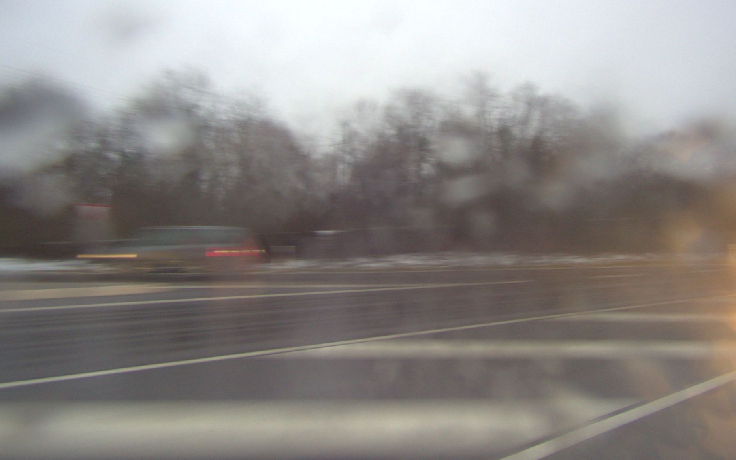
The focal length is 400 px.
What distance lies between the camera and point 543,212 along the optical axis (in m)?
24.9

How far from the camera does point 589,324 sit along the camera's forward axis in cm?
697

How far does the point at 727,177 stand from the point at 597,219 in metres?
14.1

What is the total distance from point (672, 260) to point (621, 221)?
491cm

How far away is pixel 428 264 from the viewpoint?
794 inches

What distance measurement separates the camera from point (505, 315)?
23.8ft

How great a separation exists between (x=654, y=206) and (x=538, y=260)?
41.4ft

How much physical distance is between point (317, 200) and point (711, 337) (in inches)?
704

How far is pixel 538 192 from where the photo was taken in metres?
24.5

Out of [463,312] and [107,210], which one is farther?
[463,312]

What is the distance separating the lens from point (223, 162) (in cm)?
2094

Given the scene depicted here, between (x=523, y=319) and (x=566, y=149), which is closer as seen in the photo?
(x=523, y=319)

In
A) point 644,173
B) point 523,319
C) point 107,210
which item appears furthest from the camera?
point 644,173

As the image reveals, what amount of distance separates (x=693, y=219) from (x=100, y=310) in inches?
1492

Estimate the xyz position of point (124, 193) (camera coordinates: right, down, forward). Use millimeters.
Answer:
(-12673, -1814, 20933)

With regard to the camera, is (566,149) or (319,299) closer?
(319,299)

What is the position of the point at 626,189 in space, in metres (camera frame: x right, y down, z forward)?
(18.25, -2.75, 27.91)

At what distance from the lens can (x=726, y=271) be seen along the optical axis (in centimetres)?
2228

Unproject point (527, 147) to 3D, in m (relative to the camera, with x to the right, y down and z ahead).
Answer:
(9.64, -4.82, 23.96)

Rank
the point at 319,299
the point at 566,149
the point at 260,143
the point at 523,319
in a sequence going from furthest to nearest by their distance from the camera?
the point at 566,149, the point at 260,143, the point at 319,299, the point at 523,319

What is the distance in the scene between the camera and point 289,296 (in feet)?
29.5

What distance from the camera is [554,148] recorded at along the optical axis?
2483 centimetres

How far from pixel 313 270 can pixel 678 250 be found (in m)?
25.5
